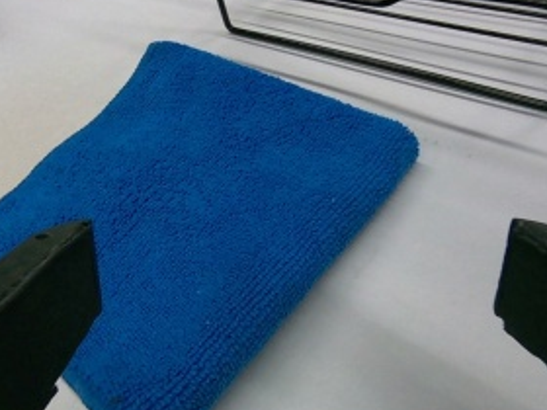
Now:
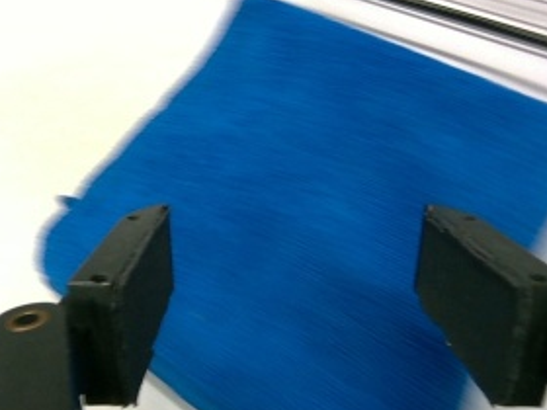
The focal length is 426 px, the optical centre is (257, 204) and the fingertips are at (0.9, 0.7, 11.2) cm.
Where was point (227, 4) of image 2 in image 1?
[146, 49]
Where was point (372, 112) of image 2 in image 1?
[241, 130]
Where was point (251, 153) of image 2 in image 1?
[137, 163]
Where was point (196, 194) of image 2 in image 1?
[86, 192]
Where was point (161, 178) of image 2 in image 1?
[65, 182]
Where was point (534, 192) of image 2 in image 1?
[360, 192]
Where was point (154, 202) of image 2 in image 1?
[56, 201]
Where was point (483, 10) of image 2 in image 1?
[357, 48]
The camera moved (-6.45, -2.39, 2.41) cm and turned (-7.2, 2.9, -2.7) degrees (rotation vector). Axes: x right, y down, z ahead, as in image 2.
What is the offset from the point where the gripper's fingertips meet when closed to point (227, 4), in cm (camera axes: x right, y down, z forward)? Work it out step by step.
In image 1: (146, 49)
Lens distortion: small
Corrected for the turn = (146, 49) rotated by (7.2, -2.9, 2.7) degrees = (125, -24)
Disparity in x = 125 - 227 = -102 px
Pixels from centre = 125 - 257 = -132 px
Depth = (focal length · move right - pixels from centre · move ahead) / disparity = (426 · (-6.45) - (-132) · 2.41) / (-102) = (-2747.7 - (-318.12)) / (-102) = -2429.58 / (-102) = 23.8 cm
Right of the camera = (x - centre x) · depth / focal length = (227 - 257) · 23.8 / 426 = -1.7 cm
Down from the camera = (y - centre y) · depth / focal length = (4 - 204) · 23.8 / 426 = -11.2 cm
Offset = (right, down, depth) - fingertips = (-1.7, -11.2, 23.8) - (0.9, 0.7, 11.2) = (-2.6, -11.9, 12.6) cm
Is that point where the fingertips would close? no
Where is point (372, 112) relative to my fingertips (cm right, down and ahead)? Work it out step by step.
In image 1: (241, 130)
Lens distortion: small
Corrected for the turn = (241, 130) rotated by (7.2, -2.9, 2.7) degrees = (223, 72)
Disparity in x = 223 - 372 = -149 px
Pixels from centre = 223 - 257 = -34 px
Depth = (focal length · move right - pixels from centre · move ahead) / disparity = (426 · (-6.45) - (-34) · 2.41) / (-149) = (-2747.7 - (-81.94)) / (-149) = -2665.76 / (-149) = 17.9 cm
Right of the camera = (x - centre x) · depth / focal length = (372 - 257) · 17.9 / 426 = 4.8 cm
Down from the camera = (y - centre y) · depth / focal length = (112 - 204) · 17.9 / 426 = -3.9 cm
Offset = (right, down, depth) - fingertips = (4.8, -3.9, 17.9) - (0.9, 0.7, 11.2) = (3.9, -4.6, 6.7) cm
Is that point where the fingertips would close? no
